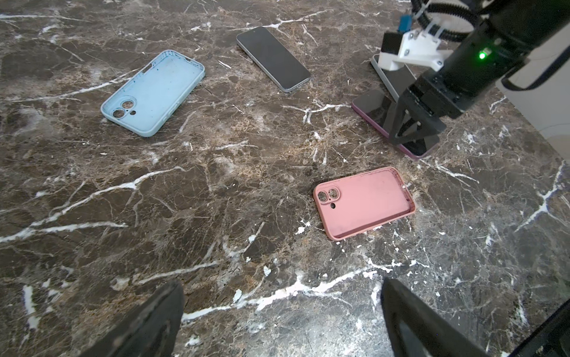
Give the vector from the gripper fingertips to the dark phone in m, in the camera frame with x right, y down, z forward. (-0.015, -0.257, 0.275)
